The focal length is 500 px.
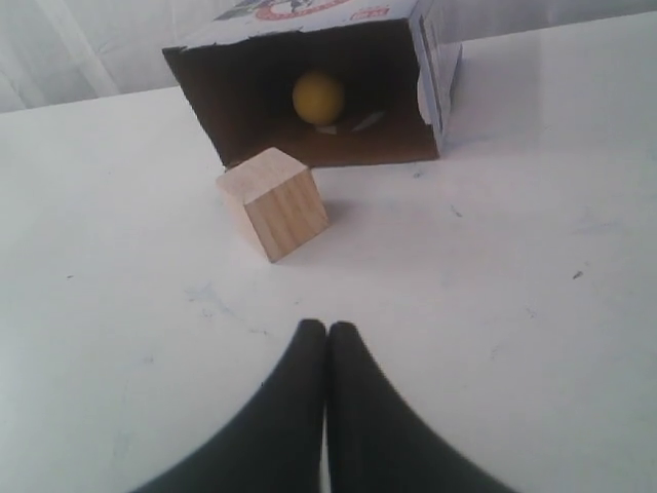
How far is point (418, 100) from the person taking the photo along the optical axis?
0.424 metres

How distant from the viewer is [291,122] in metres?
0.587

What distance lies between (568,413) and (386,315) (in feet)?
0.385

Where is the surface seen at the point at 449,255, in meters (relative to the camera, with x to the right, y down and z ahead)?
(0.086, 0.021, 0.359)

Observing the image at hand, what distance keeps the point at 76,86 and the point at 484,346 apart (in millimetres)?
1002

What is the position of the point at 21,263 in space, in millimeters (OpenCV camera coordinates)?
(-308, 39, 514)

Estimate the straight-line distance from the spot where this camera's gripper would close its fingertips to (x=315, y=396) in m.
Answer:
0.035

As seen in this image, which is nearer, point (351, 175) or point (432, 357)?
point (432, 357)

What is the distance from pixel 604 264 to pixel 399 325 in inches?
5.17

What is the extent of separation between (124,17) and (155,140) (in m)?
0.355

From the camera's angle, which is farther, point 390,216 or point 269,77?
point 269,77

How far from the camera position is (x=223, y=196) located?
41.3 centimetres

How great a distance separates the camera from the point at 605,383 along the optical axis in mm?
258

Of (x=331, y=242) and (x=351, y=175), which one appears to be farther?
(x=351, y=175)

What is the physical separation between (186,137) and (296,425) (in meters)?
0.628

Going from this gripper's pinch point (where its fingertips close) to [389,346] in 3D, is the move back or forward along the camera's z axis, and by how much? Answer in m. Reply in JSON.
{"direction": "forward", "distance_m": 0.191}

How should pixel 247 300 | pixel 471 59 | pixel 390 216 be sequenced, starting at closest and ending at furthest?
pixel 247 300, pixel 390 216, pixel 471 59

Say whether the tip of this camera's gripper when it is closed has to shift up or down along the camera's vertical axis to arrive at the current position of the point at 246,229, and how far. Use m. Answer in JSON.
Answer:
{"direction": "up", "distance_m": 0.028}

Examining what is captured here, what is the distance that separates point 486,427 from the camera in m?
0.256

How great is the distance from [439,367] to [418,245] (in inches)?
4.20

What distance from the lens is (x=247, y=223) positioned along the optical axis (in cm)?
39.0

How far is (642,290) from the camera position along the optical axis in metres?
0.294

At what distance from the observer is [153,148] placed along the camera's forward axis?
65.8cm

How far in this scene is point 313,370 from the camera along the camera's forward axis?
9.2 centimetres

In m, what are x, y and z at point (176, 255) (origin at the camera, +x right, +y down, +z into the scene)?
(-0.135, 0.027, 0.452)

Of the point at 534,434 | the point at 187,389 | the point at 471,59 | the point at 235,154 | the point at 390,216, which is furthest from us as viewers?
the point at 471,59

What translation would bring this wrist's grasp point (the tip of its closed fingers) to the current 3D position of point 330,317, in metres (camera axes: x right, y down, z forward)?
(0.002, 0.031, 0.223)
